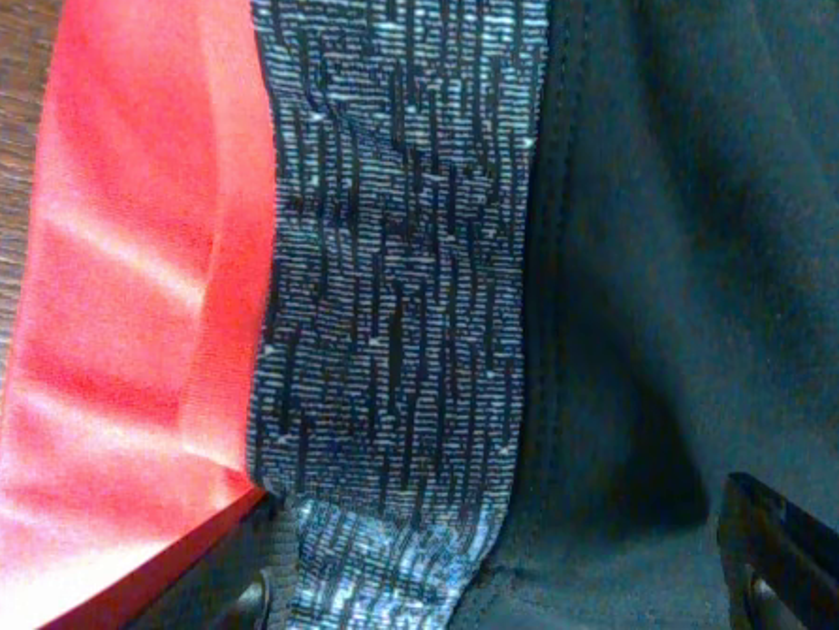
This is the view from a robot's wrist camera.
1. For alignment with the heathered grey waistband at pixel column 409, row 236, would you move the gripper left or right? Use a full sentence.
To bring the tool in line with the heathered grey waistband at pixel column 409, row 236, nudge it left.
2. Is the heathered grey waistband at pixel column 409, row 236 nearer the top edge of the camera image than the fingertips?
Yes.
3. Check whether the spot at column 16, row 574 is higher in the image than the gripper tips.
No.
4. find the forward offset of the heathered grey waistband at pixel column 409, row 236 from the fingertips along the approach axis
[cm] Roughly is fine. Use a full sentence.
In the pointing direction, the distance still to close between the jaws and the heathered grey waistband at pixel column 409, row 236 is 2 centimetres.
